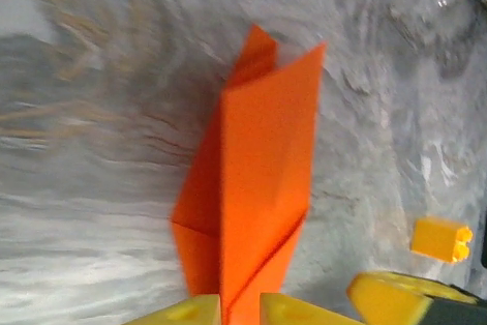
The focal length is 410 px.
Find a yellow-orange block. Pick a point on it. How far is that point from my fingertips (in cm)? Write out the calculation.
Where the fingertips would meet: at (238, 315), depth ≈ 9.3 cm
Yellow-orange block: at (439, 239), depth ≈ 37.0 cm
Forward = object depth − fingertip depth = 37.0 − 9.3 = 27.7 cm
Right of the fingertips ≈ 18.9 cm
Down from the fingertips ≈ 3.5 cm
Distance = √(forward² + right² + down²) = √(27.7² + 18.9² + 3.5²) = 33.7 cm
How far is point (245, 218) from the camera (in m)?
0.179
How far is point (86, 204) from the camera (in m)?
0.149
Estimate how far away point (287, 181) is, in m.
0.212
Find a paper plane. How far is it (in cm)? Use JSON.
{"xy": [242, 206], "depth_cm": 17.4}
